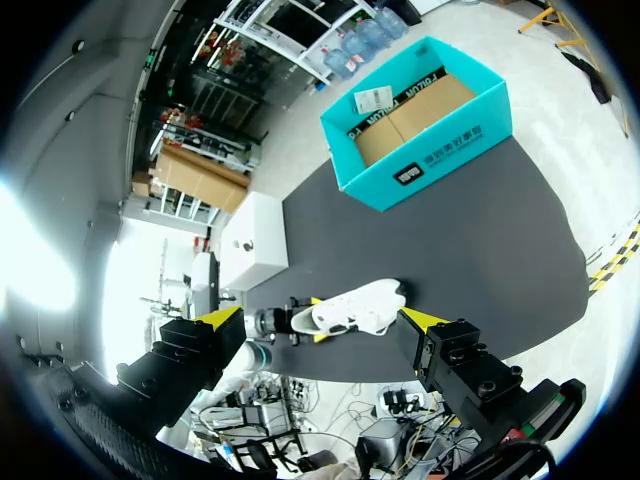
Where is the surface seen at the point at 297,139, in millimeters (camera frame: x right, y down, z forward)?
(-316, -1269, 2583)

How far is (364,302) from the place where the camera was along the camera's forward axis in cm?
41.7

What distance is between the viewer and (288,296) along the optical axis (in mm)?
730

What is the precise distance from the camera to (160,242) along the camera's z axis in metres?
3.823

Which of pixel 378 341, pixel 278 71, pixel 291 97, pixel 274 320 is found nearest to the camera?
pixel 378 341

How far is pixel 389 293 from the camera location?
39.5 cm

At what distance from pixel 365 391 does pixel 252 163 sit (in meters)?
3.542

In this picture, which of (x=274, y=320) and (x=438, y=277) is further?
(x=274, y=320)

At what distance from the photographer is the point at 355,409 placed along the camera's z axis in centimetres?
116.2

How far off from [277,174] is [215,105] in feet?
9.696

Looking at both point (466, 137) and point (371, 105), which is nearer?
point (466, 137)

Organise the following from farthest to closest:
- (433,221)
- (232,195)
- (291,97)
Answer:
(232,195), (291,97), (433,221)

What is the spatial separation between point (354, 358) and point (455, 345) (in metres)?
0.503

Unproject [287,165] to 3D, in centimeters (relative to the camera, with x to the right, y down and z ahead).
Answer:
(-43.9, -90.7, 261.1)

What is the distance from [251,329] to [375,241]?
0.429 m

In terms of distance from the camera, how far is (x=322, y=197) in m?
0.699

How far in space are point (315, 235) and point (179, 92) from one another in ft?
17.276

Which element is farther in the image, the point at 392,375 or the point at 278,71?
the point at 278,71

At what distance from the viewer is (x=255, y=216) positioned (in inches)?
29.82

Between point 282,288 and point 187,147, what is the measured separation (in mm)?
3277

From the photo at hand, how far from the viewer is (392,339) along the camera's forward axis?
1.379 feet

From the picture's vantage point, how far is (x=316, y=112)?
95.01 inches

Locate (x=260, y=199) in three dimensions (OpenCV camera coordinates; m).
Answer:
(-0.241, -0.144, 0.808)
